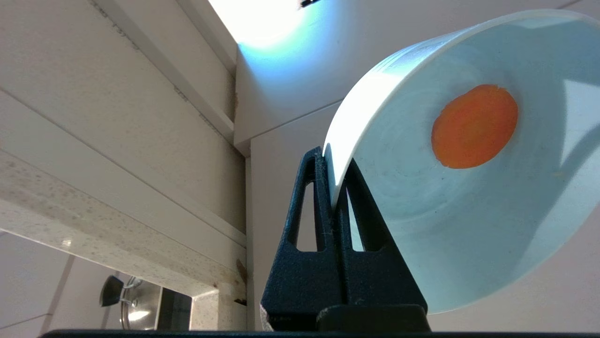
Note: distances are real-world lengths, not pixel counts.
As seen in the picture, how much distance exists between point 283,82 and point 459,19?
0.31m

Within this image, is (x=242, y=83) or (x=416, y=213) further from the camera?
(x=242, y=83)

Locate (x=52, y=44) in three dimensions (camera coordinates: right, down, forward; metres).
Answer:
(-0.230, -0.122, 0.281)

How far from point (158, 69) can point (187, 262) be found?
271 millimetres

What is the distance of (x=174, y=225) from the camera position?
0.35 m

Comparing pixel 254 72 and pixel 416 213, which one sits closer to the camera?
pixel 416 213

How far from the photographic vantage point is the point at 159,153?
0.37 m

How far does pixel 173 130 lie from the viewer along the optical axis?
16.44 inches

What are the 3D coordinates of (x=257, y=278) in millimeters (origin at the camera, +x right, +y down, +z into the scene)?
(-51, 122, 364)

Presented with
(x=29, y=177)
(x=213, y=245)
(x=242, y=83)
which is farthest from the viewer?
(x=242, y=83)

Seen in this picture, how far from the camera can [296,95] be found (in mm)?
546

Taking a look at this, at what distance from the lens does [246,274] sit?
404mm

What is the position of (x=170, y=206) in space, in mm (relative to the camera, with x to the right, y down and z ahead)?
(-150, 36, 354)

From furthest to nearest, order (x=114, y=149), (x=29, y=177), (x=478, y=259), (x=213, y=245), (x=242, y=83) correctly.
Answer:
1. (x=242, y=83)
2. (x=213, y=245)
3. (x=114, y=149)
4. (x=29, y=177)
5. (x=478, y=259)

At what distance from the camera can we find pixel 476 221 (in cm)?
17.6

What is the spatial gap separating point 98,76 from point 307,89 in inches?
12.57

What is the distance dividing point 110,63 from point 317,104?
11.55 inches

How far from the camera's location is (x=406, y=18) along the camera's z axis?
54.8cm

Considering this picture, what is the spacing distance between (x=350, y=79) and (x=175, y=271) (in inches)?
15.33

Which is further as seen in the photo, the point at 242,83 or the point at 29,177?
the point at 242,83

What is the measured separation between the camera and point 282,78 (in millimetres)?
593

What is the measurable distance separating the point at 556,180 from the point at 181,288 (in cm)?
35.0

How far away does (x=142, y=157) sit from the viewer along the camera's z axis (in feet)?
1.12
